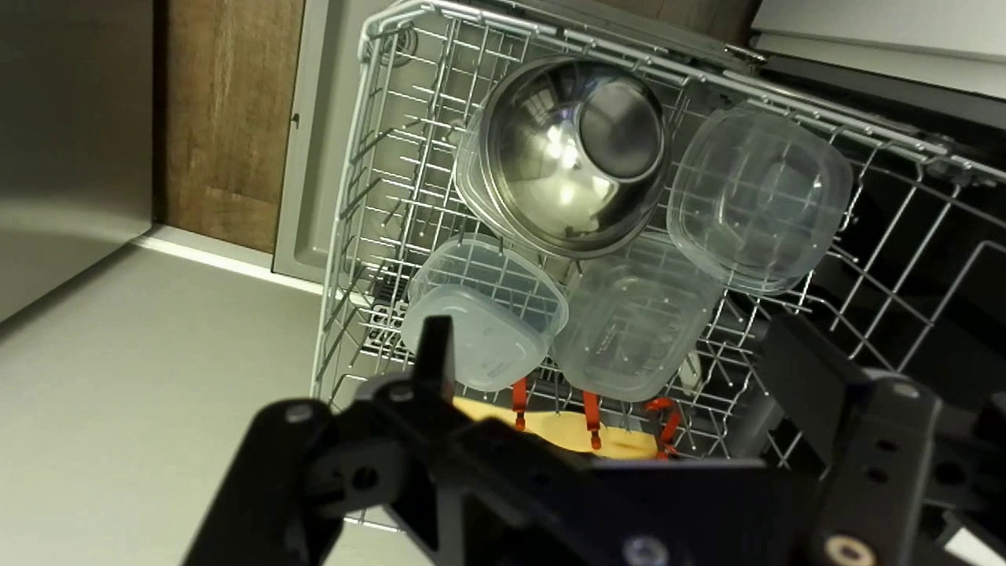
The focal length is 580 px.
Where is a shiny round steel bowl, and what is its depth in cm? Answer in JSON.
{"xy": [562, 169], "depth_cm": 48.8}
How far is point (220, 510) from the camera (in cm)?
8.4
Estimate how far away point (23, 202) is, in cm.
87.5
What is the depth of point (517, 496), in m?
0.081
